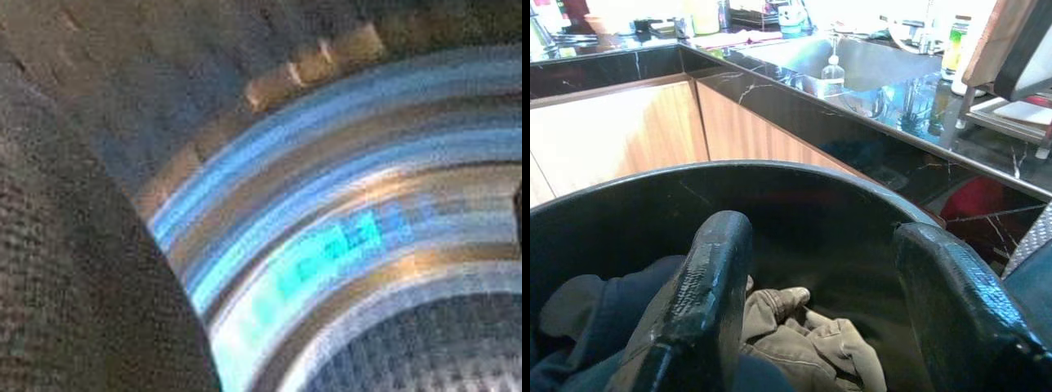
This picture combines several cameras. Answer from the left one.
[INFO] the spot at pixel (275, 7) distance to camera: 45.4 centimeters
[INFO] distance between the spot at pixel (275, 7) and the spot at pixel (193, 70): 5.8 centimeters
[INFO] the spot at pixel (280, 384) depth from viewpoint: 57.1 centimeters
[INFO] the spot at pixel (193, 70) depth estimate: 46.6 centimeters
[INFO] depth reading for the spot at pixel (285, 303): 56.9 centimeters
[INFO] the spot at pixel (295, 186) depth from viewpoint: 54.9 centimeters
